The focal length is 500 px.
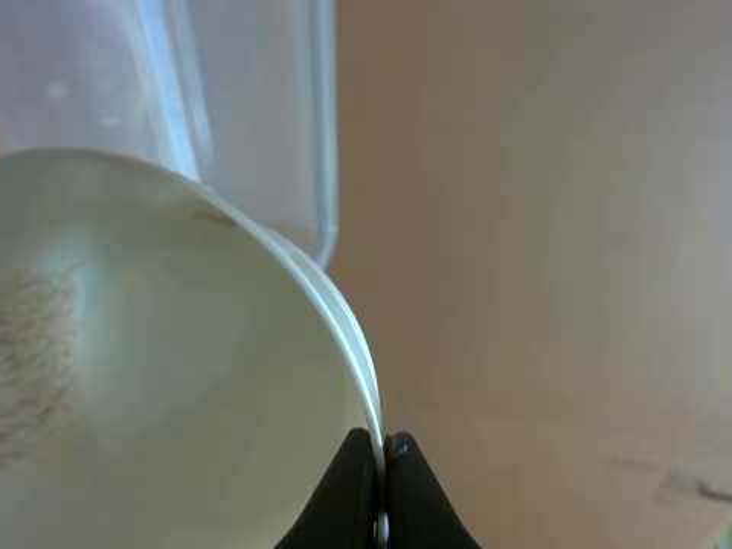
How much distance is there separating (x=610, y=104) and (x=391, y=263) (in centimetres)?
33.3

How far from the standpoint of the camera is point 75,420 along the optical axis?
13.3cm

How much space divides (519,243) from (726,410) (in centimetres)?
44.1

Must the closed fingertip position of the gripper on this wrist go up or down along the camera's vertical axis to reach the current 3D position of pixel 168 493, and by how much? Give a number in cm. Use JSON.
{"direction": "down", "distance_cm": 2.5}

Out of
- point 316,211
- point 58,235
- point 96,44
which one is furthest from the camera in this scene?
point 316,211

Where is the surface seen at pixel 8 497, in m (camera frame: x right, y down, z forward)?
(-0.086, 0.054, 0.120)

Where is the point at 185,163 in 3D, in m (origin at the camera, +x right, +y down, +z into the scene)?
(-0.129, -0.079, 0.357)

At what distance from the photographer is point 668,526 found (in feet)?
3.11

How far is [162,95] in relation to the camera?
318 millimetres

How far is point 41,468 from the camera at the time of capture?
12.6 cm

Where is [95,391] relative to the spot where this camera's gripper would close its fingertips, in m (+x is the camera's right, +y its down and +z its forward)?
(-0.075, -0.002, 0.041)

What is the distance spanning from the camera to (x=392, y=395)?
88.6cm

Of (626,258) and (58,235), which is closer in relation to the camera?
(58,235)

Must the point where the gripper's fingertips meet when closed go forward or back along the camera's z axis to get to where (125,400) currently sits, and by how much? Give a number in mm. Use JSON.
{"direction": "forward", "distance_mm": 42}

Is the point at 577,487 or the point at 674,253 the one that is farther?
the point at 577,487

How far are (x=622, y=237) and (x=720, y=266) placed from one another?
0.411 feet

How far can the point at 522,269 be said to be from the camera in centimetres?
65.5

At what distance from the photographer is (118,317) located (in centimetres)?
13.6

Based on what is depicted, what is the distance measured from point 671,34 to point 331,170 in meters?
0.35

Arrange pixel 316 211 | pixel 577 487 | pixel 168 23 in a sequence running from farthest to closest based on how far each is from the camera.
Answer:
pixel 577 487 → pixel 316 211 → pixel 168 23

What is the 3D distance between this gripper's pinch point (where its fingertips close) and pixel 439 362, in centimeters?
72.7

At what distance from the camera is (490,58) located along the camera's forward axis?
1.651 ft

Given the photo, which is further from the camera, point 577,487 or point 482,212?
point 577,487

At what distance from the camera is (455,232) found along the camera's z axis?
643 millimetres

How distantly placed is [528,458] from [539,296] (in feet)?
1.31

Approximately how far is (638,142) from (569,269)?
0.18 m

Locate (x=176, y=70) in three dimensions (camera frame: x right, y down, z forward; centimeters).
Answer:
(-12.5, -13.4, 32.8)
